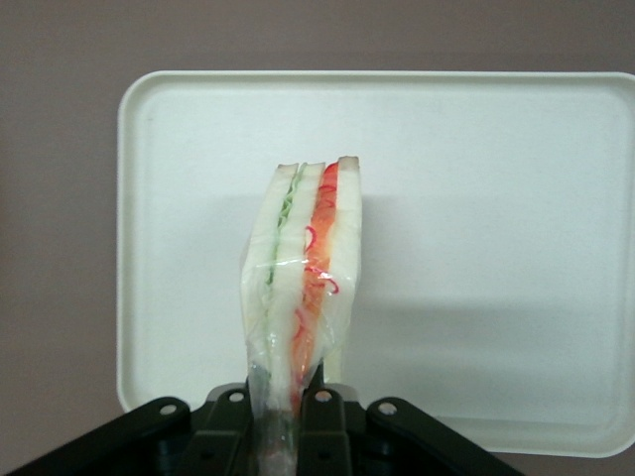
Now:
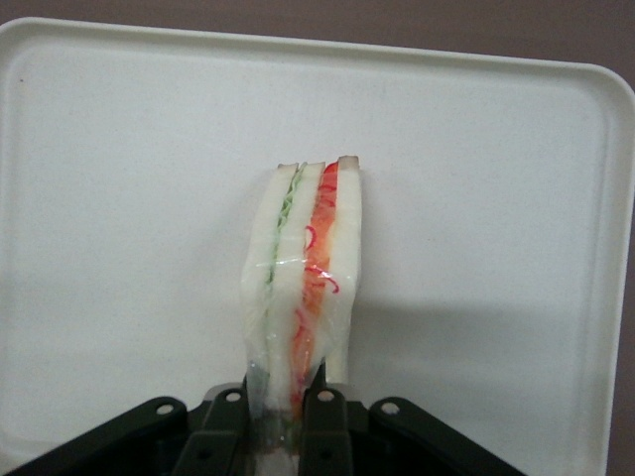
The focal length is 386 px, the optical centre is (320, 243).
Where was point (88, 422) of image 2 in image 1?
[211, 387]
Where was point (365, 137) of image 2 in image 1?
[425, 147]
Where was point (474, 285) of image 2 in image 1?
[523, 265]
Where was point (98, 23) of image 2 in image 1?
[208, 70]
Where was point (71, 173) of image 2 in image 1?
[190, 189]
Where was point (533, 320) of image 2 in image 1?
[575, 293]
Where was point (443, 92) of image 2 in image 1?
[489, 106]
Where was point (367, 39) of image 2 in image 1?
[424, 66]
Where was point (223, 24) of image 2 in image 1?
[305, 62]
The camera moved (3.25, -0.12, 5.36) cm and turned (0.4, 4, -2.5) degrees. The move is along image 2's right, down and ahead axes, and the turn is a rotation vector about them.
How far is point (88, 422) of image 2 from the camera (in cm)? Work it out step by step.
Match in image 1: (211, 387)
Lens distortion: small
Corrected for the turn = (211, 387) rotated by (-0.4, -4, 2.5) degrees = (174, 388)
Parallax in x = 174 − 88 = 86 px
Pixels from centre = 174 − 320 = -146 px
Depth = (focal length × move right − pixels from centre × move ahead) ÷ parallax = (386 × 3.25 − (-146) × 5.36) ÷ 86 = (1254.5 − (-782.56)) ÷ 86 = 2037.06 ÷ 86 = 23.7 cm
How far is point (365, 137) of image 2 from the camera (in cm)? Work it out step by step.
Match in image 1: (425, 147)
Lens distortion: small
Corrected for the turn = (425, 147) rotated by (-0.4, -4, 2.5) degrees = (400, 155)
Parallax in x = 400 − 365 = 35 px
Pixels from centre = 400 − 320 = 80 px
Depth = (focal length × move right − pixels from centre × move ahead) ÷ parallax = (386 × 3.25 − 80 × 5.36) ÷ 35 = (1254.5 − 428.8) ÷ 35 = 825.7 ÷ 35 = 23.6 cm
